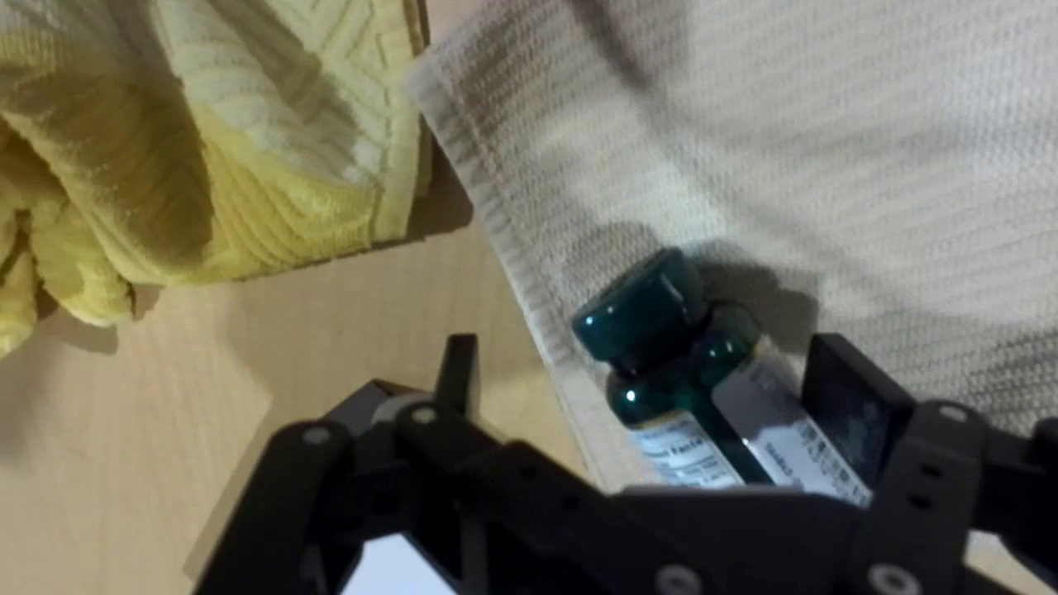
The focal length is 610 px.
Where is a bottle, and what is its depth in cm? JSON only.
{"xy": [707, 407], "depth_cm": 16.2}
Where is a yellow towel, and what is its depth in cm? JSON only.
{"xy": [211, 137], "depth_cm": 20.1}
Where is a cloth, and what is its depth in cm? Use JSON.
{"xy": [806, 139], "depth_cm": 17.5}
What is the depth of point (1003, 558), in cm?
20.1
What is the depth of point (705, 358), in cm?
16.3
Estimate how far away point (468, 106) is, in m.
0.191
